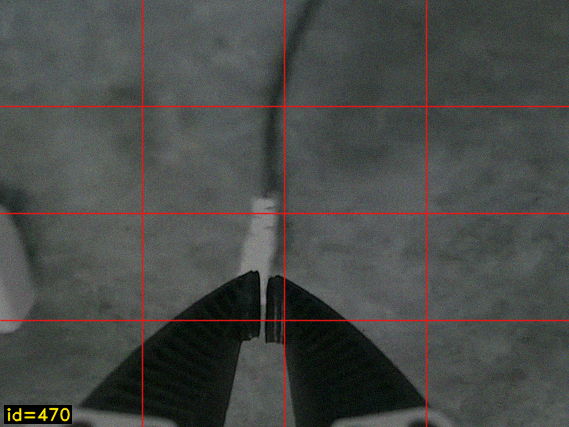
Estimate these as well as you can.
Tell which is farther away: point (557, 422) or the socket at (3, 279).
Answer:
Point (557, 422).
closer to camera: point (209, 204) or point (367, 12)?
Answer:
Point (367, 12).
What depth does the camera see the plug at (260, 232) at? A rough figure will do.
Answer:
About 16 cm.
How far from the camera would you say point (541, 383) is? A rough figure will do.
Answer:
About 21 cm.
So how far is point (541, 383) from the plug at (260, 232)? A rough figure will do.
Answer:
About 17 cm.
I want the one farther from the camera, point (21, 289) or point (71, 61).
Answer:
Point (21, 289).
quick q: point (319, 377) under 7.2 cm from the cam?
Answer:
No.
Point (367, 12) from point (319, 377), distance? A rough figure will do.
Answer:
About 10 cm.
